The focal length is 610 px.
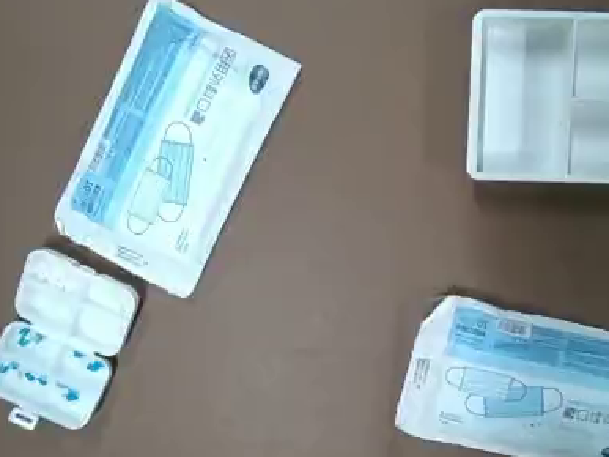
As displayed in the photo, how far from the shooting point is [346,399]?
23.30 inches

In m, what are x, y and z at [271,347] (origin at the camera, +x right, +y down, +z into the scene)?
(-0.032, 0.117, 0.600)

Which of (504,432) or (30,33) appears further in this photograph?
(30,33)

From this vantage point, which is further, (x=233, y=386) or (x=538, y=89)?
(x=233, y=386)

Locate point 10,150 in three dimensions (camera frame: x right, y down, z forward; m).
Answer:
(-0.277, -0.072, 0.627)

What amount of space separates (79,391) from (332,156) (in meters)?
0.340

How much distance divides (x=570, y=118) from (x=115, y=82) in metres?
0.417

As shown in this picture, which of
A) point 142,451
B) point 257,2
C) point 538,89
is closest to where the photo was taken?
point 538,89

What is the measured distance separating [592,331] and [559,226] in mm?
105

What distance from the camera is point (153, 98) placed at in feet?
1.941

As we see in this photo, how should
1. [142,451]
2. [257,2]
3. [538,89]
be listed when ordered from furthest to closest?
[142,451] > [257,2] > [538,89]

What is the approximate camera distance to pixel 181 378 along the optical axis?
0.615 meters

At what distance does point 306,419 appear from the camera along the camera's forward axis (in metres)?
0.599

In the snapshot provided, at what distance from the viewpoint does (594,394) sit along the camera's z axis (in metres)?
0.542

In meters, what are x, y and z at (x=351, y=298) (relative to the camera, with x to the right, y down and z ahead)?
(0.046, 0.068, 0.585)

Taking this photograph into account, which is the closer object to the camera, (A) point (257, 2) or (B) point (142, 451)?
(A) point (257, 2)

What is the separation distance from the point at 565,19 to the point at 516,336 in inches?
11.26

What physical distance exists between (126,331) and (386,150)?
0.999ft

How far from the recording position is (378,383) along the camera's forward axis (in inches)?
23.08

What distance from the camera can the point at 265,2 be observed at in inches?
22.91

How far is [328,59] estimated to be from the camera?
576 millimetres

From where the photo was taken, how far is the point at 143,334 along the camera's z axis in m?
0.618

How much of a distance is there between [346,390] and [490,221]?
0.215 meters
